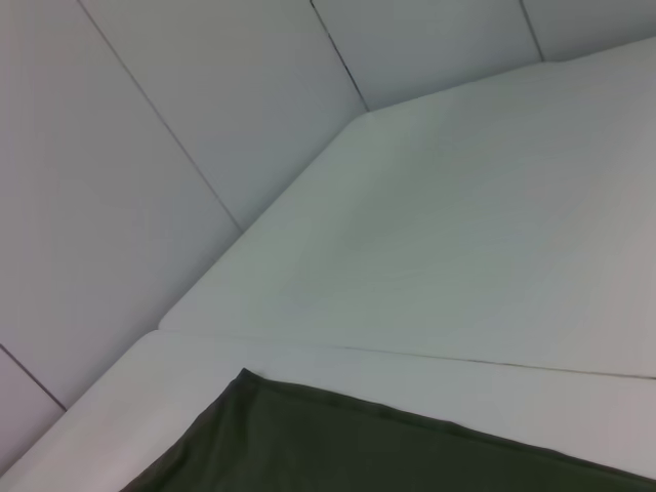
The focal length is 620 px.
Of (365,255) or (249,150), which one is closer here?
(365,255)

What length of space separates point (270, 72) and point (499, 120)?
43.2 cm

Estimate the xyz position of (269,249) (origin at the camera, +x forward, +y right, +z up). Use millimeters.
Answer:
(930, -97, -1)

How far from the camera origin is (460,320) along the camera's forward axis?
0.553 metres

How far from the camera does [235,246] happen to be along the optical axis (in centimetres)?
102.2

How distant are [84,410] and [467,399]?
55.3 cm

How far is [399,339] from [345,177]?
0.473 metres

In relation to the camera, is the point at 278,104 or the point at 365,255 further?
the point at 278,104

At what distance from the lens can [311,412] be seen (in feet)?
1.820

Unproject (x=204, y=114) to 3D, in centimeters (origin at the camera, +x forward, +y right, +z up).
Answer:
(101.1, -20.9, 21.9)

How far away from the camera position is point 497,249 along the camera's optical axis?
614mm

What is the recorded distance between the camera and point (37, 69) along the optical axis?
2.715 ft

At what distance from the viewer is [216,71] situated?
40.23 inches

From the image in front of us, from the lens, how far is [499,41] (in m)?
0.975

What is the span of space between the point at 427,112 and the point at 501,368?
2.159ft

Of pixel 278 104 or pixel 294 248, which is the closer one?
pixel 294 248

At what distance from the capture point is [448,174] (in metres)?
0.811
